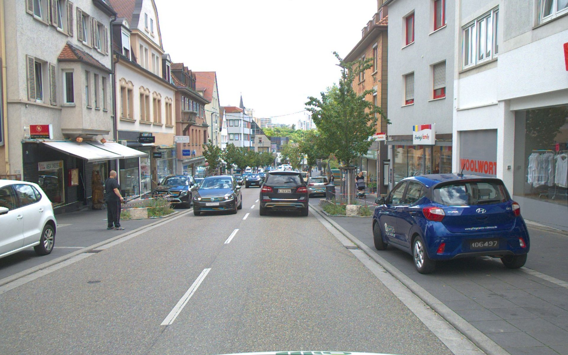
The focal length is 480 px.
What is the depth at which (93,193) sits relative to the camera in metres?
22.5

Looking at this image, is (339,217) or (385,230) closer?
(385,230)

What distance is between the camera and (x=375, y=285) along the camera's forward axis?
6.68m

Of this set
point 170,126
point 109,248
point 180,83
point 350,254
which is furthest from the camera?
point 180,83

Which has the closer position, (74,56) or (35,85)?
(35,85)

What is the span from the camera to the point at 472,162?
55.8 feet

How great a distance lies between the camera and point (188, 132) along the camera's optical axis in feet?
165

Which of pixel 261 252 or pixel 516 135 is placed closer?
pixel 261 252

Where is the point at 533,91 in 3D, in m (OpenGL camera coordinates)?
(6.15, 1.98, -11.99)

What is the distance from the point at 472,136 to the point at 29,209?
1405 centimetres

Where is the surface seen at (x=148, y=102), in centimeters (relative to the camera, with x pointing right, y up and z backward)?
(-1005, 494, -3414)

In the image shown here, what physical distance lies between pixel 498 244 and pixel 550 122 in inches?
324

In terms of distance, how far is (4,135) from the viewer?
1654 cm

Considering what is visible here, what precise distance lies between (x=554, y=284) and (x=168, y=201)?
1674 centimetres

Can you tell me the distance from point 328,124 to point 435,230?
40.0 ft

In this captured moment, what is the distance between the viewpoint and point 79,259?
9.32 m

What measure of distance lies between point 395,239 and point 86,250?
6.54m

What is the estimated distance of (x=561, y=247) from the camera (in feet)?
29.6

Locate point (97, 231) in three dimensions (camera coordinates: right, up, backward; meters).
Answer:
(-5.52, -1.55, -13.78)

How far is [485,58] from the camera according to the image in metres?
16.0

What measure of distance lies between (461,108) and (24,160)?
1569cm

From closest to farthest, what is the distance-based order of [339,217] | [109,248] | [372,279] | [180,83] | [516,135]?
[372,279] < [109,248] < [516,135] < [339,217] < [180,83]

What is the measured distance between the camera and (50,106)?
739 inches
